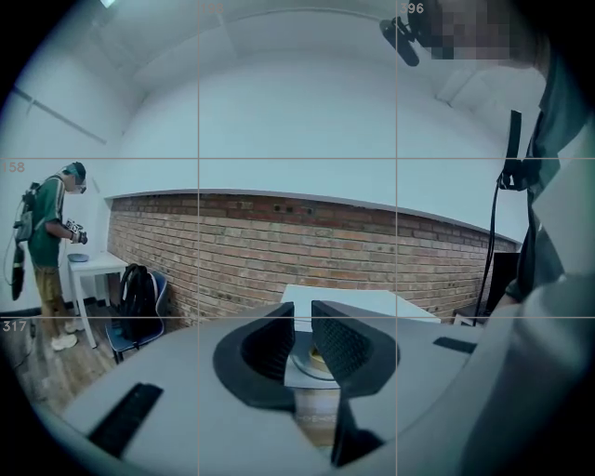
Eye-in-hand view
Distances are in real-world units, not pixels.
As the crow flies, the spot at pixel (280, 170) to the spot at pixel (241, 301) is 0.825 m.
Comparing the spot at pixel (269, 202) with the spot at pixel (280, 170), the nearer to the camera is the spot at pixel (280, 170).
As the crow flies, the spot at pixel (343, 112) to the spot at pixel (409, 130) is 0.507 m.
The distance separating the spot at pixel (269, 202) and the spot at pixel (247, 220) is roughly 0.177 m.
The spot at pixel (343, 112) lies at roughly 0.730 m from the camera.
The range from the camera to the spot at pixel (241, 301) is 0.809 m.
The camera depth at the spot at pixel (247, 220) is 0.843 m.
